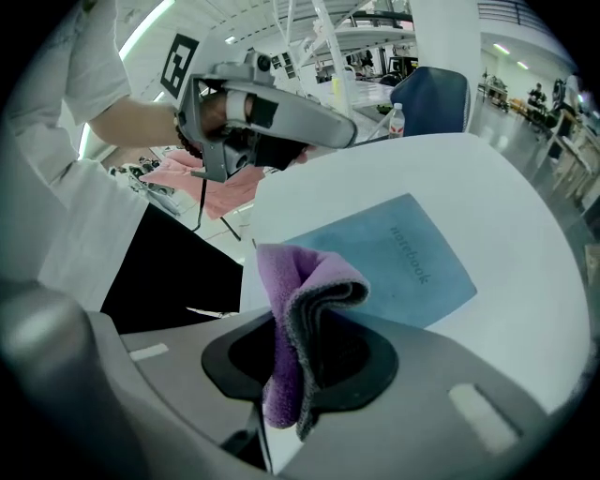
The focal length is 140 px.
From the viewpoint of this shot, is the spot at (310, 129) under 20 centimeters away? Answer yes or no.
Yes
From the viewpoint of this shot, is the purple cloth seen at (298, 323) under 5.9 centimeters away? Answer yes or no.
No
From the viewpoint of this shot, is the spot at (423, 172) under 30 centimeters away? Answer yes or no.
Yes
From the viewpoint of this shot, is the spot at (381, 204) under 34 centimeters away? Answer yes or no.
Yes
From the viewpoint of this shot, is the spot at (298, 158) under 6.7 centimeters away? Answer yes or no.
No
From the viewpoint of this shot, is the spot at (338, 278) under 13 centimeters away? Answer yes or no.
Yes
